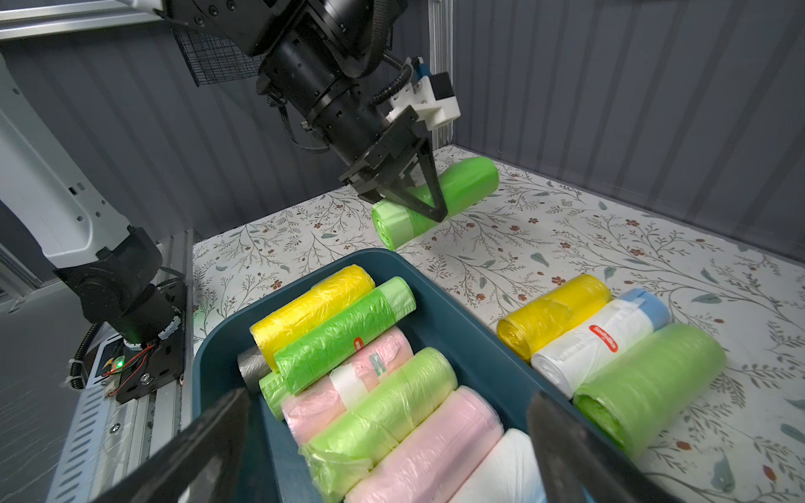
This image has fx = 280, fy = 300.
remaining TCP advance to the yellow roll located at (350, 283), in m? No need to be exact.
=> approx. 0.20 m
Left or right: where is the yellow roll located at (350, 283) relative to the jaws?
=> left
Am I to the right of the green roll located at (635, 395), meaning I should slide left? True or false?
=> false
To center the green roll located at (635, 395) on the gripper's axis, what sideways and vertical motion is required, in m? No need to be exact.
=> right: 0.20 m, then down: 0.11 m
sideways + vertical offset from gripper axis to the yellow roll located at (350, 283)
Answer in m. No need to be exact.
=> left: 0.05 m, then down: 0.09 m
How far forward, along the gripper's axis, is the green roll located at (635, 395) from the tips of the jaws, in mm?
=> approx. 93 mm
